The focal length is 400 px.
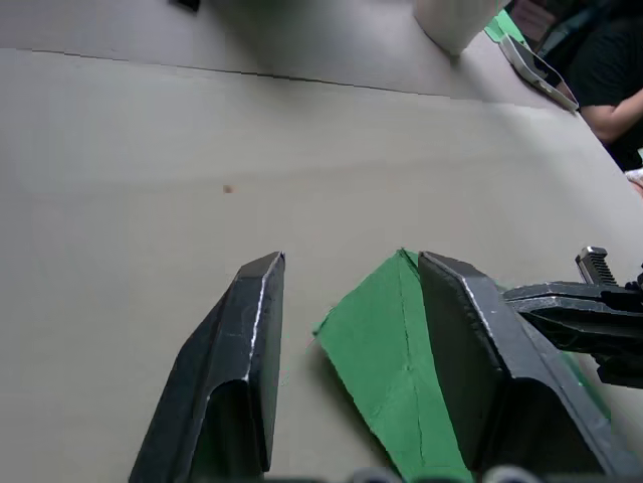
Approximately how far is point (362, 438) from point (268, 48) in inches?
7.84

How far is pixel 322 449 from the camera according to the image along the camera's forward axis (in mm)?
122

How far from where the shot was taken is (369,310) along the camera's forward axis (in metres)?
0.16

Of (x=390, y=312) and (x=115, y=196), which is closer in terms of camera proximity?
(x=115, y=196)

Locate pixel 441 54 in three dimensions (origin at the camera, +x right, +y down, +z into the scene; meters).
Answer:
(0.112, -0.173, 0.368)

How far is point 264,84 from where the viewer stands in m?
0.20

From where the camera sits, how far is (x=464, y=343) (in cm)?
6.9

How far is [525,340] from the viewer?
6.3 centimetres

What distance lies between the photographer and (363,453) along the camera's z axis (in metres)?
0.13

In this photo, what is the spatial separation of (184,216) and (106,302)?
0.04 m

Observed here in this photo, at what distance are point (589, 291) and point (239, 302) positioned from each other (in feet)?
0.61

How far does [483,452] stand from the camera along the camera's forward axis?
0.210 feet

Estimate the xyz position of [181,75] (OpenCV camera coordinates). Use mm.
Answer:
(-63, -73, 175)

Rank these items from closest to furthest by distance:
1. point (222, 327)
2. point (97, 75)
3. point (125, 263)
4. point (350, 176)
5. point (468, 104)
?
point (222, 327), point (125, 263), point (97, 75), point (350, 176), point (468, 104)

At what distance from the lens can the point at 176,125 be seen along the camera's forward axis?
0.519 feet

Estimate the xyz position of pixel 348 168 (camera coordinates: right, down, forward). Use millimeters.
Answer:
(13, -36, 202)

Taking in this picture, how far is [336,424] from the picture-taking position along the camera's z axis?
128mm

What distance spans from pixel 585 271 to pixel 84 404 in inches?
10.38

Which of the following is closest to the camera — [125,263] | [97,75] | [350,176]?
[125,263]

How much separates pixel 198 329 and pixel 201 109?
0.13m

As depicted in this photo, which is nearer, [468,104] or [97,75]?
[97,75]

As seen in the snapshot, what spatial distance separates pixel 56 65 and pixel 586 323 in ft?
0.81

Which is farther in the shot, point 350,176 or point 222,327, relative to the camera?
point 350,176
